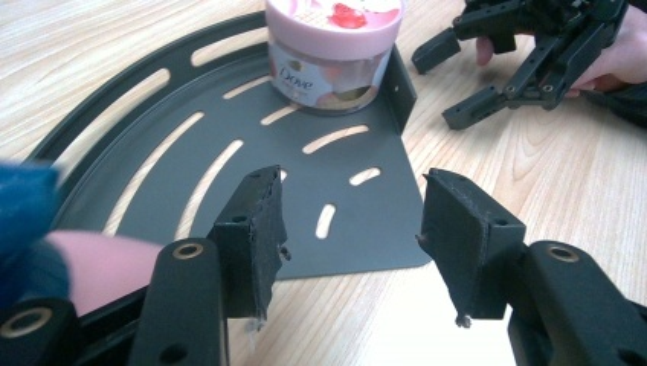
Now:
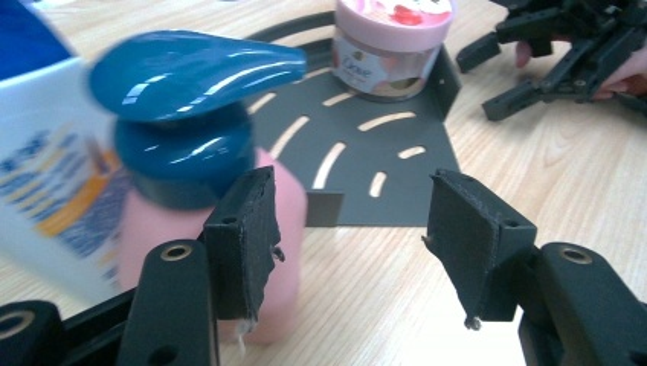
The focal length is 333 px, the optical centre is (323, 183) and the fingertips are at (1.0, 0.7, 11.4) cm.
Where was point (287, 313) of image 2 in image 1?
out of view
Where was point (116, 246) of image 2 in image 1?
out of view
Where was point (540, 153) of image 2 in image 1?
[508, 164]
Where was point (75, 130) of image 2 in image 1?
out of view
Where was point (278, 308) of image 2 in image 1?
out of view
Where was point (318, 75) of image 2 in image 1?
[254, 87]
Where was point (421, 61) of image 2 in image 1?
[371, 68]
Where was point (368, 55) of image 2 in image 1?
[307, 65]
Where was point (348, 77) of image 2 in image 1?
[287, 89]
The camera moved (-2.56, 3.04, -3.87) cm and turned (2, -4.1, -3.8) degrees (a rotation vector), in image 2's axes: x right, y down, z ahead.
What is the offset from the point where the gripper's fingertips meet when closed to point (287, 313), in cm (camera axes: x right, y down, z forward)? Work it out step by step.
Match in image 1: out of view, so can't triangulate
Depth by eye ≈ 16.3 cm
Right of the camera = (x - centre x) × depth / focal length = (287 - 323) × 16.3 / 333 = -1.8 cm
Down from the camera = (y - centre y) × depth / focal length = (313 - 183) × 16.3 / 333 = 6.4 cm
Offset = (right, down, depth) - fingertips = (-1.8, 6.4, 16.3) - (1.0, 0.7, 11.4) = (-2.8, 5.7, 4.9) cm
Between the fingers? no
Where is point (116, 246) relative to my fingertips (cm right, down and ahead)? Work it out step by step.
Match in image 1: out of view, so can't triangulate
Depth by eye ≈ 13.0 cm
Right of the camera = (x - centre x) × depth / focal length = (116 - 323) × 13.0 / 333 = -8.1 cm
Down from the camera = (y - centre y) × depth / focal length = (246 - 183) × 13.0 / 333 = 2.5 cm
Offset = (right, down, depth) - fingertips = (-8.1, 2.5, 13.0) - (1.0, 0.7, 11.4) = (-9.1, 1.8, 1.6) cm
Between the fingers? no
